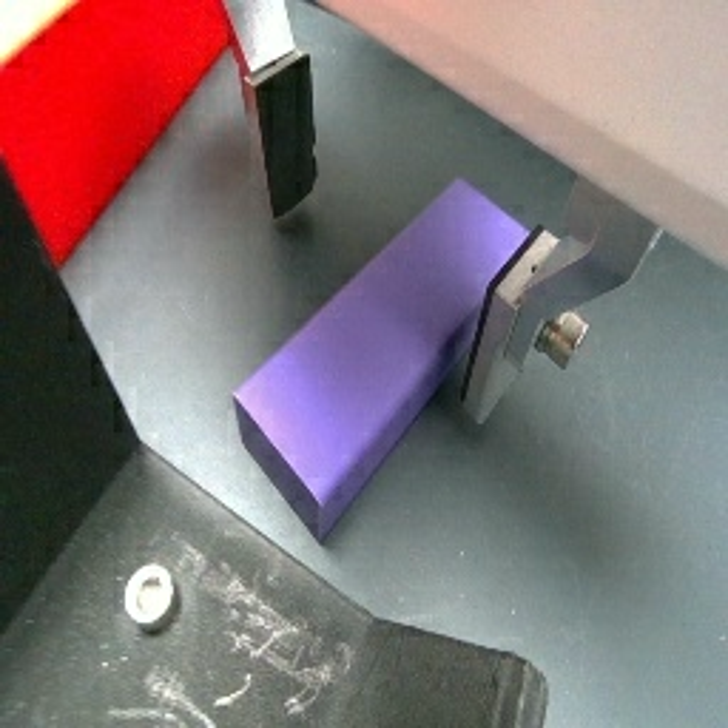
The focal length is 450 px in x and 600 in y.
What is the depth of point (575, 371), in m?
0.150
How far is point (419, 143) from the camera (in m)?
0.200
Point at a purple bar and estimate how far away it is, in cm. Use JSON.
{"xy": [325, 410], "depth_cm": 11.1}
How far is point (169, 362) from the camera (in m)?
0.139
